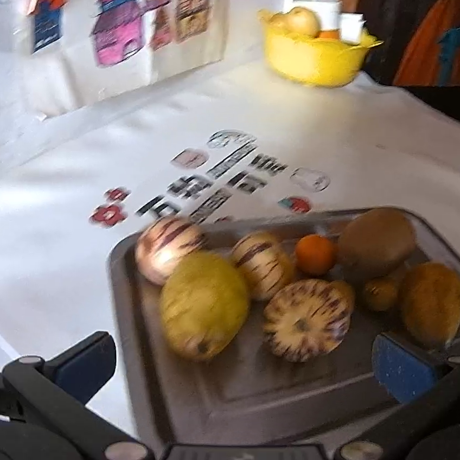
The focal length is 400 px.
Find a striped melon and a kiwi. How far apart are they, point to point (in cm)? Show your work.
Striped melon: at (172, 237), depth ≈ 26.7 cm
Kiwi: at (377, 240), depth ≈ 29.3 cm
Offset across the image ≈ 14.8 cm
Depth offset = 29.3 - 26.7 = 2.6 cm
Total distance = √(offset across the image² + depth offset²) = √(14.8² + 2.6²) = 15.0 cm
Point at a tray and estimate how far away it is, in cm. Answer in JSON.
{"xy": [247, 397], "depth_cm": 23.4}
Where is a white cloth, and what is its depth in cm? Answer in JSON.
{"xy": [18, 252], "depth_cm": 29.6}
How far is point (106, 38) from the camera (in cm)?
40.1
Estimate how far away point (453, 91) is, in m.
1.226
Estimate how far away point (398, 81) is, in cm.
101.9
